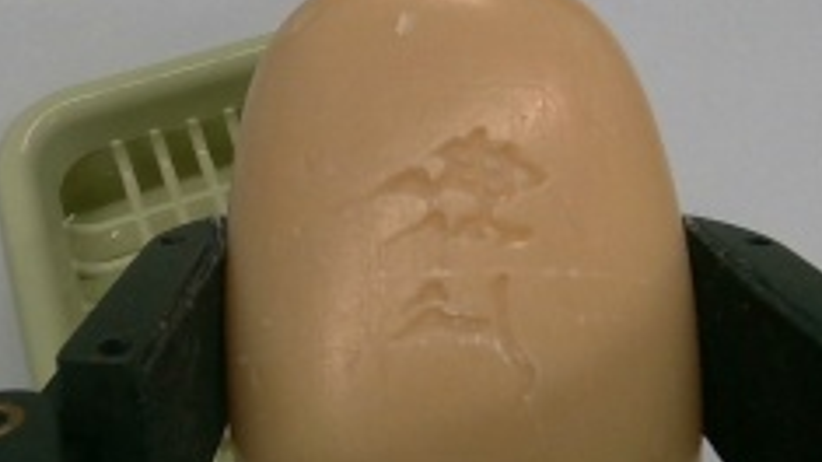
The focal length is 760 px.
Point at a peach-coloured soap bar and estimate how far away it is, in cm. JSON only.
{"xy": [459, 316], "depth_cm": 7.6}
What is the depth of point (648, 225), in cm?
8.3
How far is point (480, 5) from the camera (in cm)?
8.7
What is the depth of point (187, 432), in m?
0.076
